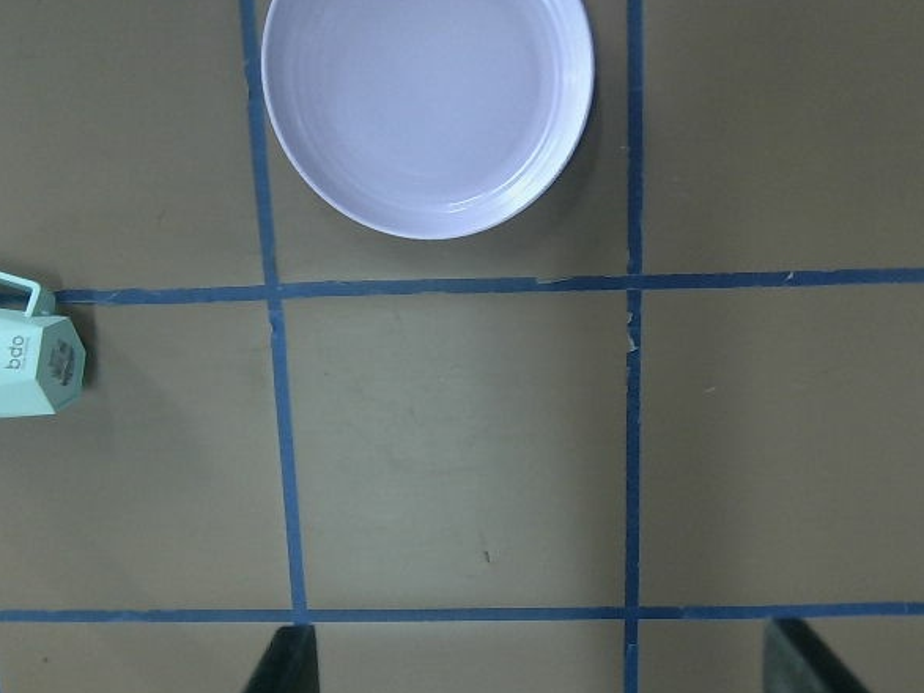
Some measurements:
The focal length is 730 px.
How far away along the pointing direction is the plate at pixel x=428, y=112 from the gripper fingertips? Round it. 0.33 m
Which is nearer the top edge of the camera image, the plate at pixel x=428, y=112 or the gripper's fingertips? The plate at pixel x=428, y=112
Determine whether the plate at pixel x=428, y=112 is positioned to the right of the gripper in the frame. No
